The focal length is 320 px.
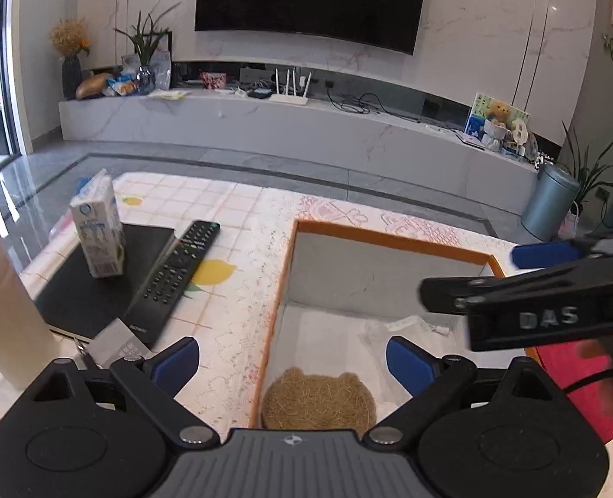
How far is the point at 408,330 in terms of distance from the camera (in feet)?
1.166

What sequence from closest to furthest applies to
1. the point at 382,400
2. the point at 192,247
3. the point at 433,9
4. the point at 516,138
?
the point at 382,400 < the point at 192,247 < the point at 433,9 < the point at 516,138

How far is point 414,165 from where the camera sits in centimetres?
168.9

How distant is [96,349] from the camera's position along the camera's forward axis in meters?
0.260

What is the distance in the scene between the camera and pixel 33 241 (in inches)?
39.99

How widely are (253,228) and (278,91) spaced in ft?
5.022

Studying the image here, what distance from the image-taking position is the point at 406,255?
0.328 m

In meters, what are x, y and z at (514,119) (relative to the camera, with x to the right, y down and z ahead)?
(1.288, -0.818, 1.584)

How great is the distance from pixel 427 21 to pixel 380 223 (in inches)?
63.65

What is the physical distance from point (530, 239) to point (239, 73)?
1981 mm

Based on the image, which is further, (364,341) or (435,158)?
(435,158)

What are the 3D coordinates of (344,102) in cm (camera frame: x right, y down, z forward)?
(22.6, -85.7, 175.6)

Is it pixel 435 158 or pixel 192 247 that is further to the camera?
pixel 435 158

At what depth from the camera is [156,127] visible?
5.788 feet

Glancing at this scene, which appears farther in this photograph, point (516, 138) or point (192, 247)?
point (516, 138)

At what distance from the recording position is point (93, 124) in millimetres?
1782

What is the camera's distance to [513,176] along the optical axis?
1594 mm

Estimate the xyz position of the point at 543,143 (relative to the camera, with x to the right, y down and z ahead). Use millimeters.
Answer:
(1602, -734, 1664)

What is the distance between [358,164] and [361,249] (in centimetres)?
151.1

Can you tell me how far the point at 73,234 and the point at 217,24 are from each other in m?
1.686

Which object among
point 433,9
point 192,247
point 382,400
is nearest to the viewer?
point 382,400

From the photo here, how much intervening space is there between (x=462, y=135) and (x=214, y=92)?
1486 millimetres

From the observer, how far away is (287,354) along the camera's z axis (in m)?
0.324
